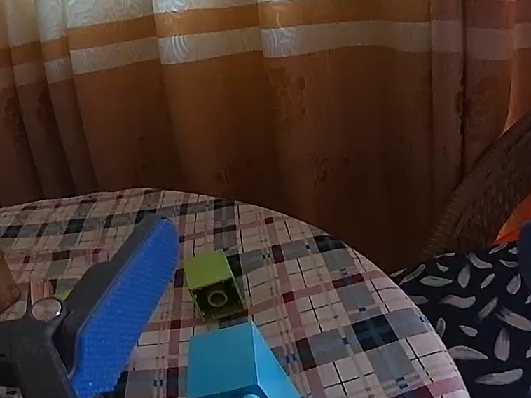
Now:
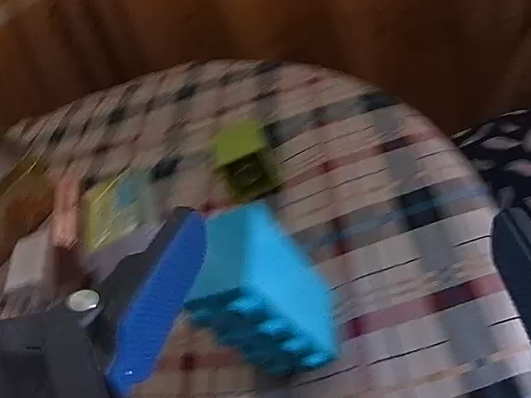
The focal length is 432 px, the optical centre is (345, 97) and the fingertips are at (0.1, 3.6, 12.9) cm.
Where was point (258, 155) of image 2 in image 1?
[229, 283]
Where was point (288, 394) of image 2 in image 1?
out of view
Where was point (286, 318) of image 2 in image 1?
out of view
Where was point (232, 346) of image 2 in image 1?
out of view
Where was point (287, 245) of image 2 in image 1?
[270, 354]
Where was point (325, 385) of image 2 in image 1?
out of view
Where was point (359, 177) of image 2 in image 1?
[318, 307]
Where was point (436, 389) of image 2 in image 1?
out of view
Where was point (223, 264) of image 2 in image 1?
[215, 365]
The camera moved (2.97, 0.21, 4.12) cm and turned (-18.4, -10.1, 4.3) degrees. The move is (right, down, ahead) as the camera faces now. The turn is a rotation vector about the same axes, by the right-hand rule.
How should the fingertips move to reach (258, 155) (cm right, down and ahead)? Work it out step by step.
In image 1: (229, 283)
Lens distortion: too large to triangulate
Estimated depth ≈ 24.6 cm
Right of the camera ≈ -5.1 cm
Down from the camera ≈ 3.4 cm
Offset = (right, down, depth) − fingertips = (-5.1, 3.4, 24.6) − (0.1, 3.6, 12.9) = (-5.2, -0.2, 11.7) cm
Between the fingers? no
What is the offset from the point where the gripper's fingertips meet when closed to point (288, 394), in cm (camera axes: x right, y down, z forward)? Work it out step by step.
In image 1: out of view, so can't triangulate
Estimated depth ≈ 13.9 cm
Right of the camera ≈ -2.2 cm
Down from the camera ≈ 11.7 cm
Offset = (right, down, depth) − fingertips = (-2.2, 11.7, 13.9) − (0.1, 3.6, 12.9) = (-2.3, 8.1, 1.0) cm
Between the fingers? no
